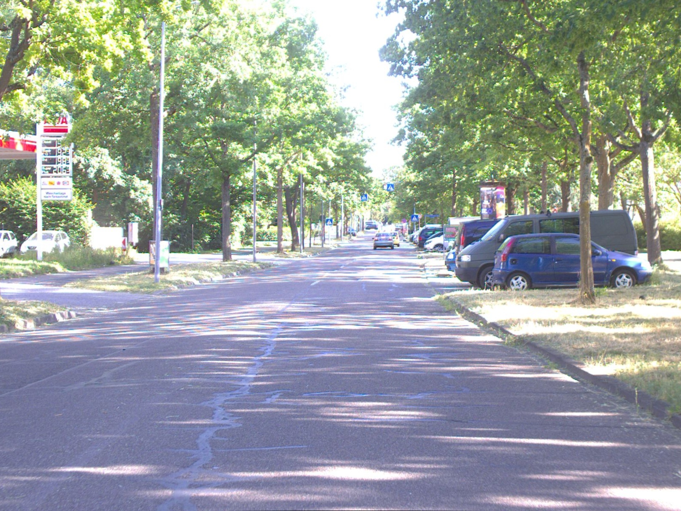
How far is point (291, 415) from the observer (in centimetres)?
1211

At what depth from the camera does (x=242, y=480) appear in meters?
8.92

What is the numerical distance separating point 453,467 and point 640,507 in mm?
1595

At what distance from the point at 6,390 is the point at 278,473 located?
22.2 feet

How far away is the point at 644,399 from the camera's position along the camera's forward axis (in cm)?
1309

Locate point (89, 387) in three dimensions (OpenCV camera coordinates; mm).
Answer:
(-2563, 1340, 14922)

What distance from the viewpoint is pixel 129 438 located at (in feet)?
35.1

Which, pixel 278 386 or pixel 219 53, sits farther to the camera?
pixel 219 53

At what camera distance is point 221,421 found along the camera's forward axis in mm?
11719

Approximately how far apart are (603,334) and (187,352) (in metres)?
5.72

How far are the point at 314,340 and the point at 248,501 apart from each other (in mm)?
12669

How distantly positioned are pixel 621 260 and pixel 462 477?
25454 mm

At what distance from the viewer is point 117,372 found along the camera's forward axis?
16.6 m

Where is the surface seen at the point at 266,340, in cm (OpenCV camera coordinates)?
(-106, 119, 2080)

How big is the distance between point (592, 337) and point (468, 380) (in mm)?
4468

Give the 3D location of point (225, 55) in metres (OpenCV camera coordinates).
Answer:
(-3.77, -6.52, 47.83)

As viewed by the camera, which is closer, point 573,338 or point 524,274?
point 573,338

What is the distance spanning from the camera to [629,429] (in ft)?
37.6

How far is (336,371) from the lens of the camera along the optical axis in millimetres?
16061

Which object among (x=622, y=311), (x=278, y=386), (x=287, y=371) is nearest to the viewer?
(x=278, y=386)

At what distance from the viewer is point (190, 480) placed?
8.93 m

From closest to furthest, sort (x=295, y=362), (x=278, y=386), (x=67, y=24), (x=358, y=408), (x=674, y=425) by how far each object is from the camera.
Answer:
(x=674, y=425) → (x=358, y=408) → (x=278, y=386) → (x=295, y=362) → (x=67, y=24)
